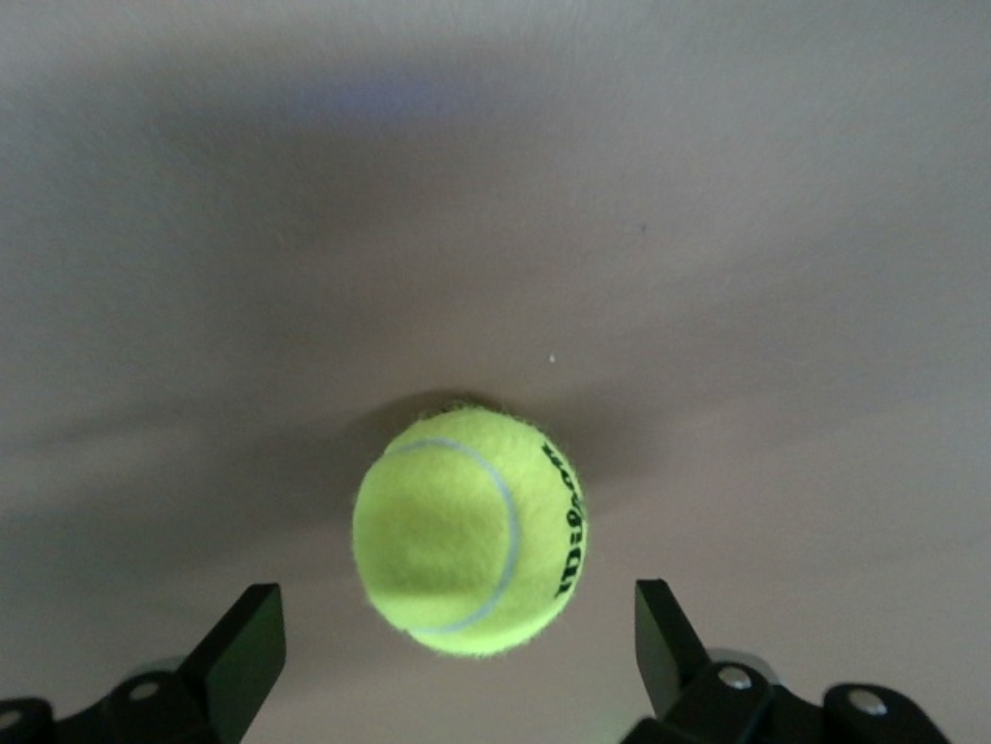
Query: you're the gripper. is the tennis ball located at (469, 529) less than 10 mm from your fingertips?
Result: no
